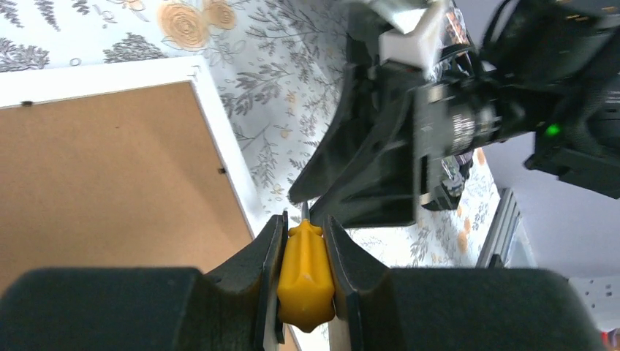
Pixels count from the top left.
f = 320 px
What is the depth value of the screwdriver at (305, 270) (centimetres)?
9.1 cm
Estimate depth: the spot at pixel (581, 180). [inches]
8.8 in
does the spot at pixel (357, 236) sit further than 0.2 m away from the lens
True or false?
true
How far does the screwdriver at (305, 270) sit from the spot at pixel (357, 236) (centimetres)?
28.8 cm
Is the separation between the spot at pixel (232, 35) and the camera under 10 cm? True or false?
false
